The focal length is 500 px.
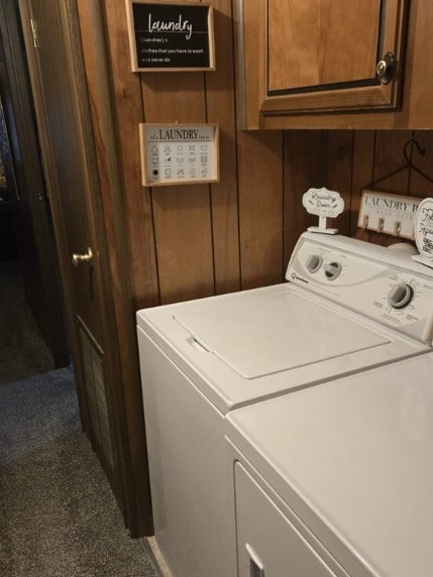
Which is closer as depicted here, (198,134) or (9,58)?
(198,134)

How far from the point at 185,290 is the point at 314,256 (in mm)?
428

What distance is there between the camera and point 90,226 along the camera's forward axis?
1.56 metres

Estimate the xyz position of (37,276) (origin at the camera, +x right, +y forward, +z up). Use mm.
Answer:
(-1124, 3172, 74)

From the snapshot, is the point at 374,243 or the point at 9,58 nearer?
the point at 374,243

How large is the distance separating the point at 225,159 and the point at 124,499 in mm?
1213

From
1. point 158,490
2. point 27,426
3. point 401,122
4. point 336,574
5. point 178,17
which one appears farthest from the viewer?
point 27,426

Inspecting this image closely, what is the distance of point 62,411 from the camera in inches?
102

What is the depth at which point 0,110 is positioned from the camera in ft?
11.1

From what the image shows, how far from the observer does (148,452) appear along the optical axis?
161 centimetres

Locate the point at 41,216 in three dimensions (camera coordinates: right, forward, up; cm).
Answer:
(-99, 285, 41)

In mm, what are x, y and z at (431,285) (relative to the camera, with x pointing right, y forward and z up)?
(498, 1129, 6)

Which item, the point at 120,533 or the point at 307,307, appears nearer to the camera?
the point at 307,307

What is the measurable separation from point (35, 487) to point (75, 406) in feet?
1.99

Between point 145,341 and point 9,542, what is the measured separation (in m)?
0.99

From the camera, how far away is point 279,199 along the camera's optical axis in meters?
1.67

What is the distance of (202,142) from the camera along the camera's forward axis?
149 cm

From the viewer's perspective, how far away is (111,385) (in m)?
1.64

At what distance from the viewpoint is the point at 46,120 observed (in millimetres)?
1930

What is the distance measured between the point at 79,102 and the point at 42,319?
218cm

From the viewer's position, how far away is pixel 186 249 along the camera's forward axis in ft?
5.19

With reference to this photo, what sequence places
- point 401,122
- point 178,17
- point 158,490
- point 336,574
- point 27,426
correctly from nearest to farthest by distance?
point 336,574 < point 401,122 < point 178,17 < point 158,490 < point 27,426

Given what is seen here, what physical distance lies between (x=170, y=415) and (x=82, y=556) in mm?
793
